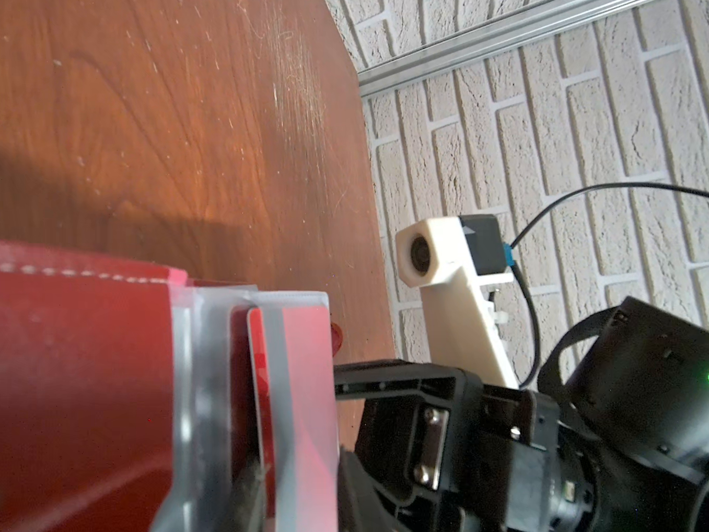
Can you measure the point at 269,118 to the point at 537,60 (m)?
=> It's about 0.522 m.
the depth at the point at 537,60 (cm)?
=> Around 57.7 cm.
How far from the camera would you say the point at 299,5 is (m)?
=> The point at 299,5 sits about 0.322 m away.
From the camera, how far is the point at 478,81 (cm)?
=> 59.6 cm from the camera.
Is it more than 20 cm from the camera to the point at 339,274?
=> Yes
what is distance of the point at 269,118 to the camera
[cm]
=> The point at 269,118 sits about 22.1 cm away.
